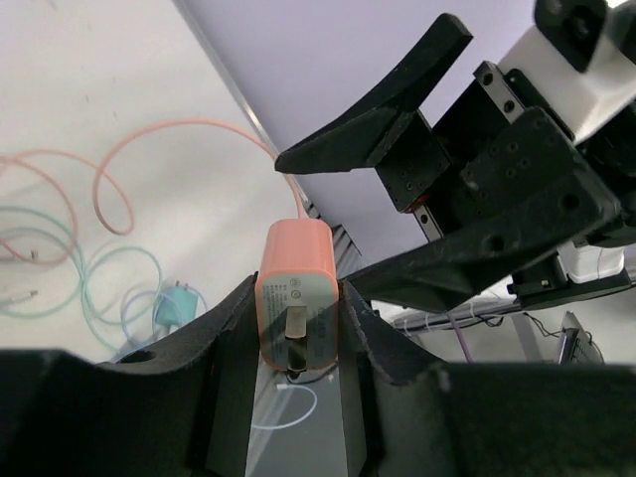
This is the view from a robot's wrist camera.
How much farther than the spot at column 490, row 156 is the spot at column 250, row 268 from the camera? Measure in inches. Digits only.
16.8

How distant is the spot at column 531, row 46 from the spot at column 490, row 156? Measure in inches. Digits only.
2.2

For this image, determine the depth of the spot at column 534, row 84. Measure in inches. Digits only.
7.5

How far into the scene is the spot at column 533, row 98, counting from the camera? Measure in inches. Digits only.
7.5

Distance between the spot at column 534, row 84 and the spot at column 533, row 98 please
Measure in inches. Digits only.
0.3

